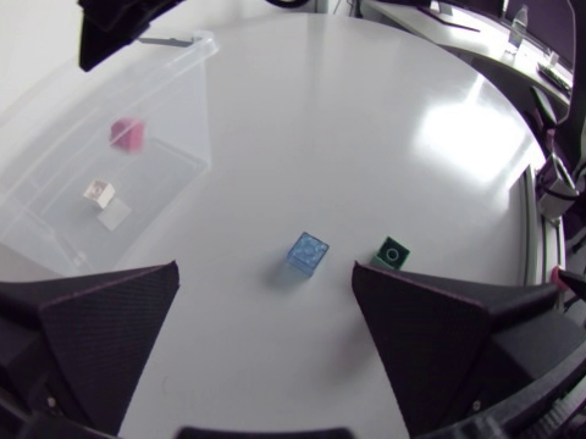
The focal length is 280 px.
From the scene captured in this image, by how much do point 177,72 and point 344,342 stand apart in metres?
0.29

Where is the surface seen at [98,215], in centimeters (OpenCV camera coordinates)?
(-25.7, -0.1, 30.2)

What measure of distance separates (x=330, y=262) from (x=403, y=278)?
0.22m

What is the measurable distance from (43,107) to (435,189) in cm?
52.2

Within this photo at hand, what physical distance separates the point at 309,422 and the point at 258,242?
0.20m

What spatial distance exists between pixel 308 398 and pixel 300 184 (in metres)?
0.24

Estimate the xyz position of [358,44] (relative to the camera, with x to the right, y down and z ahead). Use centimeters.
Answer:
(18.3, -44.9, 60.4)

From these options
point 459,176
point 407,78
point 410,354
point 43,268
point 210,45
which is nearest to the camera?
point 410,354

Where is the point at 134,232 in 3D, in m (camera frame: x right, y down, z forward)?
(-0.189, 0.018, 0.295)

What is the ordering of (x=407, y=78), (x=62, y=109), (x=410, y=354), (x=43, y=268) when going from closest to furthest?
(x=410, y=354), (x=62, y=109), (x=43, y=268), (x=407, y=78)

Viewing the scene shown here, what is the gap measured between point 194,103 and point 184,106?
15 mm

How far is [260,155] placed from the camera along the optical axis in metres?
0.37

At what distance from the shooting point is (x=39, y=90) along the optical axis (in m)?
0.19

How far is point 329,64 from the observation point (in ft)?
1.73

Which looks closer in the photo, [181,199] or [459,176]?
[181,199]

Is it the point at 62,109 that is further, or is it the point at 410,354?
the point at 62,109

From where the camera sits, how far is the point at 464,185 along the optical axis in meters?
0.36

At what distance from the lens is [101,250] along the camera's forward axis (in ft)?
0.91

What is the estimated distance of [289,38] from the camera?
60.2 centimetres

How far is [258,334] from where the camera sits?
24.8 cm

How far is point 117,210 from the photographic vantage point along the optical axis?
12.14 inches

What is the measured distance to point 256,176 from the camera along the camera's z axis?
0.35 m

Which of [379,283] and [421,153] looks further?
[421,153]
